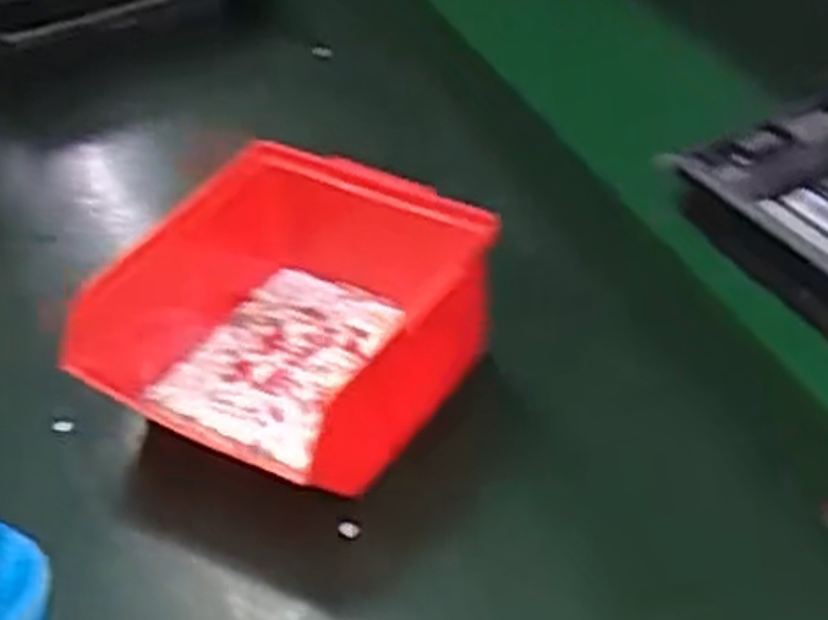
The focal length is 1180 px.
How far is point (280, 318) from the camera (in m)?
0.438
